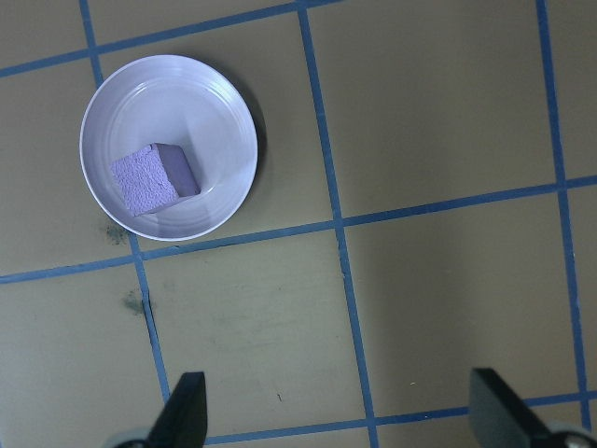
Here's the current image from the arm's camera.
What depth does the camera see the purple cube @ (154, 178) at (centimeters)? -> 42.4 cm.
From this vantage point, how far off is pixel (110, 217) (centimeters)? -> 50.7 cm.
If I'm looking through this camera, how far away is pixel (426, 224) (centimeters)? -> 47.6 cm.
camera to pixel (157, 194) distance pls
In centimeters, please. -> 42.7 cm.
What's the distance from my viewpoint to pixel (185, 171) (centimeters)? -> 46.9 cm.
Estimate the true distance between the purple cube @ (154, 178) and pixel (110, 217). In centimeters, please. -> 12.1 cm.
